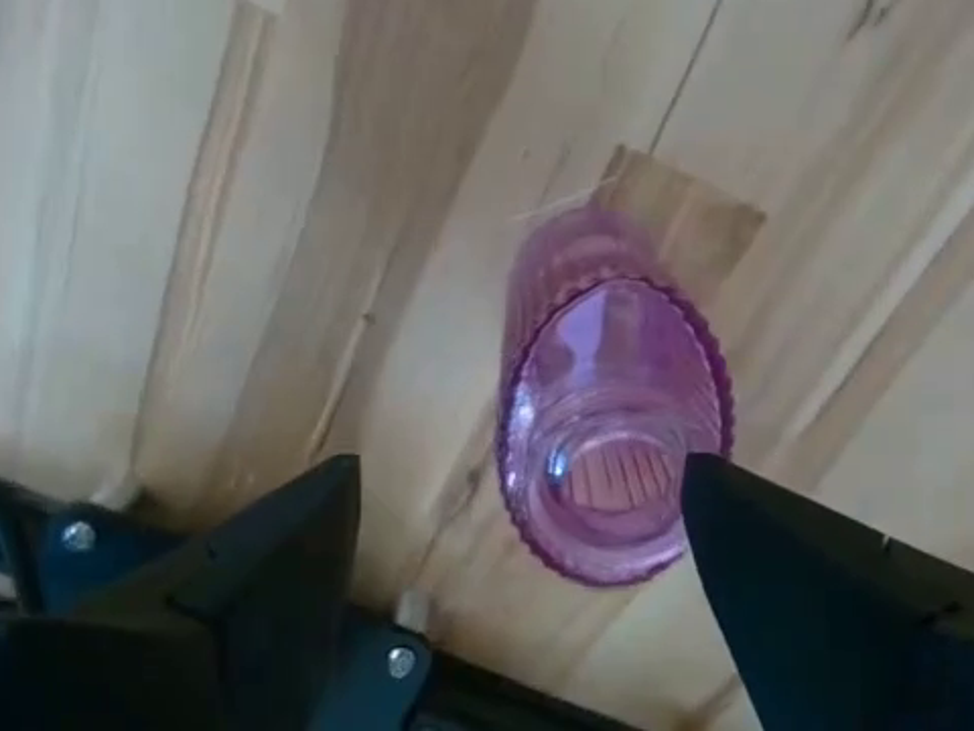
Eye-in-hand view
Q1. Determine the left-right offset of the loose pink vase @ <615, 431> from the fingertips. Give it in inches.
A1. 0.6 in right.

